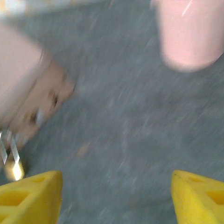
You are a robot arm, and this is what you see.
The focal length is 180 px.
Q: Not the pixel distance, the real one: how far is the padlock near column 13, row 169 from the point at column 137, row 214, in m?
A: 0.184 meters
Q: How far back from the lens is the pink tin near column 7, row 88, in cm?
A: 23.5 centimeters
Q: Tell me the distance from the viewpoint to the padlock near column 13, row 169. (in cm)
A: 26.6 centimeters
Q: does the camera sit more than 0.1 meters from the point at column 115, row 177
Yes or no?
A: yes
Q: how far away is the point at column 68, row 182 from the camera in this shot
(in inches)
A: 9.8 inches
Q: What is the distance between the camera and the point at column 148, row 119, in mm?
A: 249 millimeters
